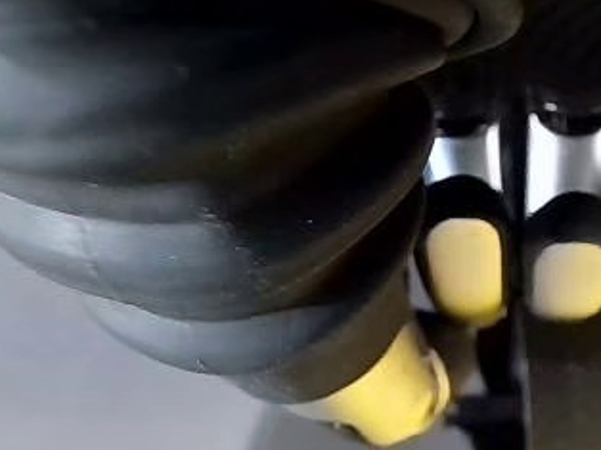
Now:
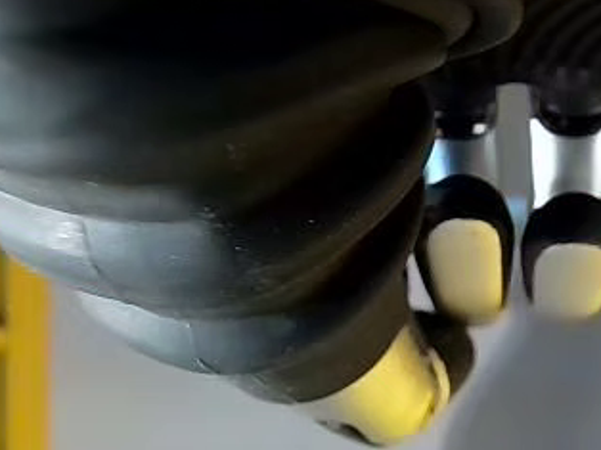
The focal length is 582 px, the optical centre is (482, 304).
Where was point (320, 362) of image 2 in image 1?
on the gripper
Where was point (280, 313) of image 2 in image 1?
on the gripper
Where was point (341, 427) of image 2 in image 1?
on the gripper
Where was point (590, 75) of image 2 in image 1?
on the gripper
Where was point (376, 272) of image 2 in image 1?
on the gripper
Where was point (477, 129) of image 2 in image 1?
on the gripper
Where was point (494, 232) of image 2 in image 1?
on the gripper
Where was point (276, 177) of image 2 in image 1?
on the gripper
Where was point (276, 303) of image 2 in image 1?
on the gripper
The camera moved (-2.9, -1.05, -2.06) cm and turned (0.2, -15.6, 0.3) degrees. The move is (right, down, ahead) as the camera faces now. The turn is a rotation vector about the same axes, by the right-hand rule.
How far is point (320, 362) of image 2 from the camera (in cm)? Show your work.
Match in image 1: it moves with the camera, so can't triangulate
Estimated depth ≈ 7.5 cm
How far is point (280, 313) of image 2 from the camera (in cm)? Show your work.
Match in image 1: it moves with the camera, so can't triangulate
Estimated depth ≈ 6.7 cm
